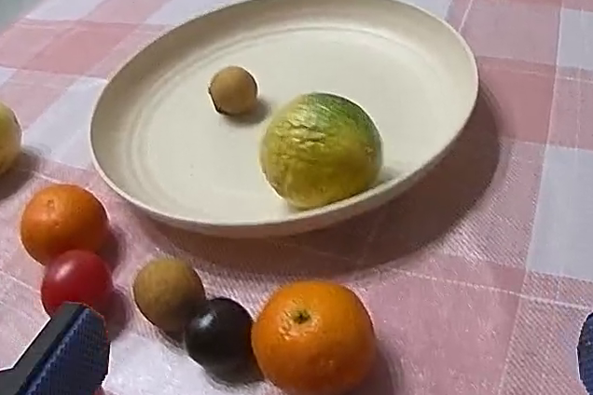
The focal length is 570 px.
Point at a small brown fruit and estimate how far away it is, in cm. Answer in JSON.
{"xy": [169, 293], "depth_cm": 19.6}
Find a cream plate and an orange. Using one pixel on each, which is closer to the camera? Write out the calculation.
Cream plate: at (169, 155), depth ≈ 28.4 cm
Orange: at (314, 332), depth ≈ 17.0 cm
Comparison: 17.0 < 28.4
Closer to the camera: orange
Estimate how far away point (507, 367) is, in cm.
18.5
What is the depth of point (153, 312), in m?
0.196
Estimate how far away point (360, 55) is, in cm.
33.5
